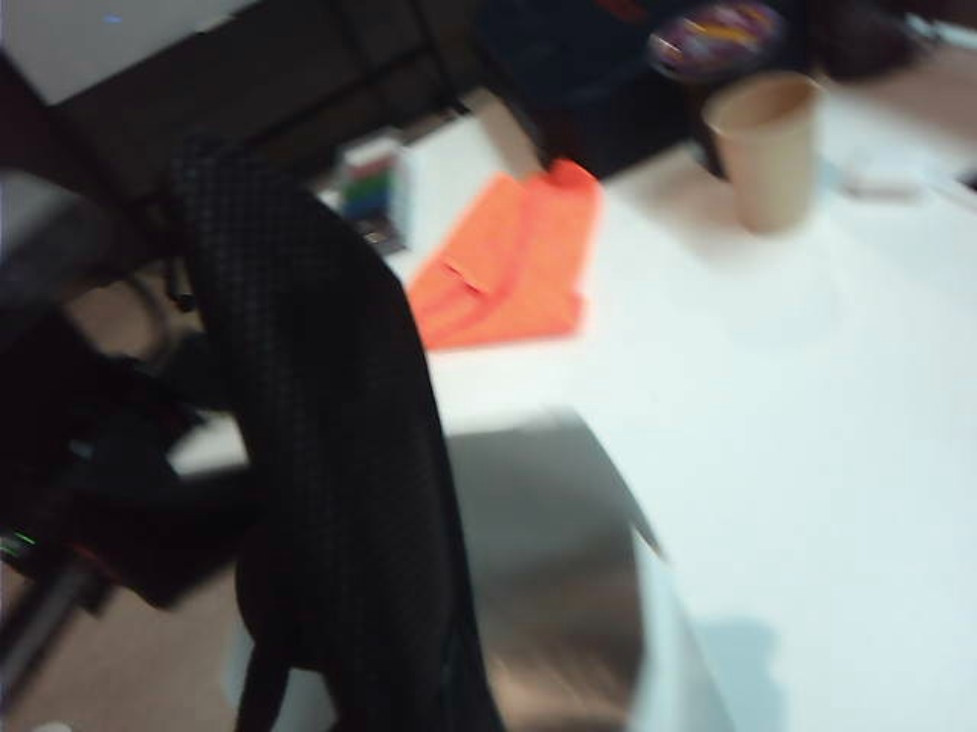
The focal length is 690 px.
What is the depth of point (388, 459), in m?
0.082
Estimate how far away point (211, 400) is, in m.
0.239
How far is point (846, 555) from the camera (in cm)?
35.9
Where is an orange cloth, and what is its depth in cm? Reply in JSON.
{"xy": [499, 282], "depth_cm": 61.3}
